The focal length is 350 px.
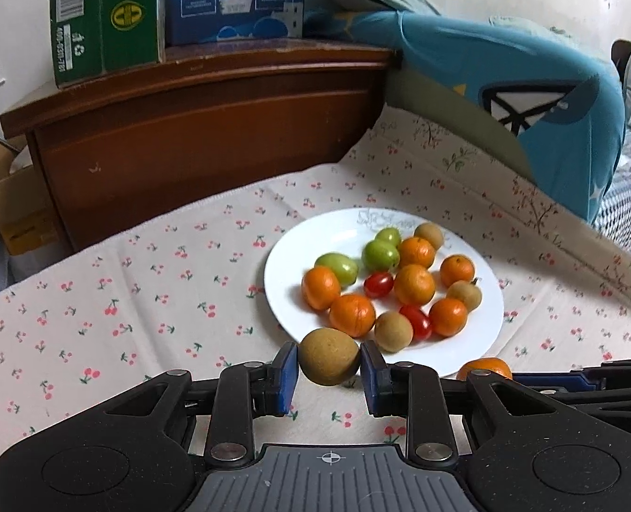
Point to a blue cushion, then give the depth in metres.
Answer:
[543, 96], 0.264 metres

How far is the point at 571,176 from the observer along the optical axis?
0.266 metres

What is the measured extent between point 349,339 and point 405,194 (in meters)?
0.314

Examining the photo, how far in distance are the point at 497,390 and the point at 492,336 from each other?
18.3 cm

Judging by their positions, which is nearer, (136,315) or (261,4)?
(136,315)

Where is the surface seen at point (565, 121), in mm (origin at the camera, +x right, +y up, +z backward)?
(234, 130, -252)

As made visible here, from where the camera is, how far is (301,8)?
1.585 feet

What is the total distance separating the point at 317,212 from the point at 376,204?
0.074 meters

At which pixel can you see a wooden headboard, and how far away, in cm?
(219,129), 37.8 cm

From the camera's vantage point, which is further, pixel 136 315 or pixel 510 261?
pixel 510 261

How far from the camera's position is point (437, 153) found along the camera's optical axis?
15.46 inches

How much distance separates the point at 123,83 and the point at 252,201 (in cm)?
19.7

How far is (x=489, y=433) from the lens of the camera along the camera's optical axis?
65 mm

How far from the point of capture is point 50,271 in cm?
28.3

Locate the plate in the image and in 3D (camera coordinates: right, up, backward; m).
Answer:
[294,265], at (-0.018, -0.008, -0.299)

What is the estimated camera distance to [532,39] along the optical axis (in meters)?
0.258

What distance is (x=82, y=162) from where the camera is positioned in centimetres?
31.2

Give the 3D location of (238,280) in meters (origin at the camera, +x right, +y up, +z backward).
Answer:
(-0.066, -0.021, -0.297)

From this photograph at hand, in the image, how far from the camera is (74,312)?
0.251 metres

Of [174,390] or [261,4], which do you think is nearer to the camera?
[174,390]
